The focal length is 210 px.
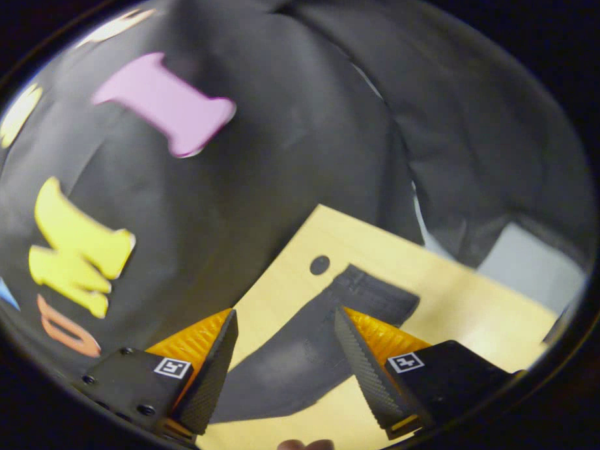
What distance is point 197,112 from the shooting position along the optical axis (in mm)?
359

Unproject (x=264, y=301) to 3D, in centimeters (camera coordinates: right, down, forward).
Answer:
(-9.2, 23.2, 52.1)

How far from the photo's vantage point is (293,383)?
29.7cm

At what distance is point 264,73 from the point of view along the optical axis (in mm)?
389

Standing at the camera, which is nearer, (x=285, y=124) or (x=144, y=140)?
(x=144, y=140)

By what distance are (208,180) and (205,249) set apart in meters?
0.188

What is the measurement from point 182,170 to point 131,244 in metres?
0.235

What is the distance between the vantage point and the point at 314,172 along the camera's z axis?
0.562 m

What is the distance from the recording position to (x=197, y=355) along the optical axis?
0.069m

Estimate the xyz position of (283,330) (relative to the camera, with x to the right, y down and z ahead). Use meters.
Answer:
(-0.034, 0.270, 0.415)

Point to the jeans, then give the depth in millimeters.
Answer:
[314,352], 328 millimeters

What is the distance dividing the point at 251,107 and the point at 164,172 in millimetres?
265

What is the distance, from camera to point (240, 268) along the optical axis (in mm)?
547

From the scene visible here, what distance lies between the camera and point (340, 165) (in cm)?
58.3

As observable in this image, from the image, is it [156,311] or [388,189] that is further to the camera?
[388,189]

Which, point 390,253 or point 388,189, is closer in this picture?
point 390,253

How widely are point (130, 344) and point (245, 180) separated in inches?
28.84

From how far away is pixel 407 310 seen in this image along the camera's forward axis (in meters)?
0.283
